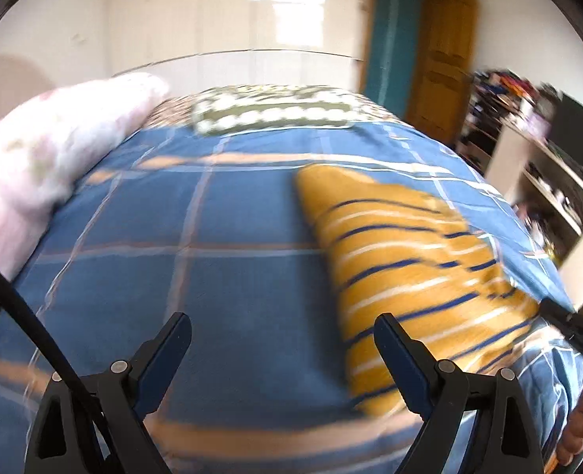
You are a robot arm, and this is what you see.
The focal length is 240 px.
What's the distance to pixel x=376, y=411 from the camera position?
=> 12.7 cm.
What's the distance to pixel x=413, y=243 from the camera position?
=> 20.9 cm.
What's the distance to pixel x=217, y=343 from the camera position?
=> 18.5 cm.
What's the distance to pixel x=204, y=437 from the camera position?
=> 12.2 cm.
